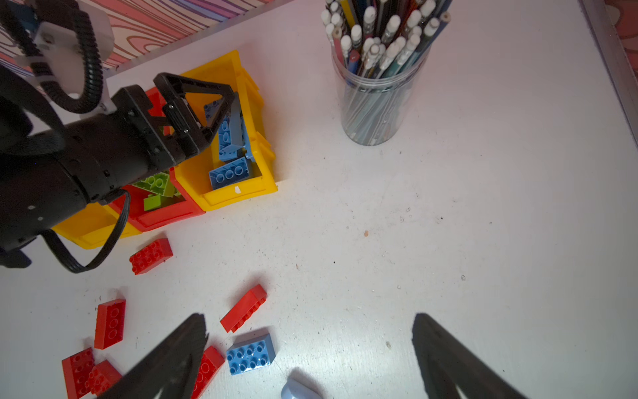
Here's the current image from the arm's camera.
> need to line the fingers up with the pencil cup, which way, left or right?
right
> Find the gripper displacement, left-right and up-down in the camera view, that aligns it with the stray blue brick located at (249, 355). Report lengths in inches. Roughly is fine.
3 left, 9 down
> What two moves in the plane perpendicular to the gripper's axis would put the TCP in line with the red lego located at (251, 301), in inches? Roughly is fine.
3 left, 7 down
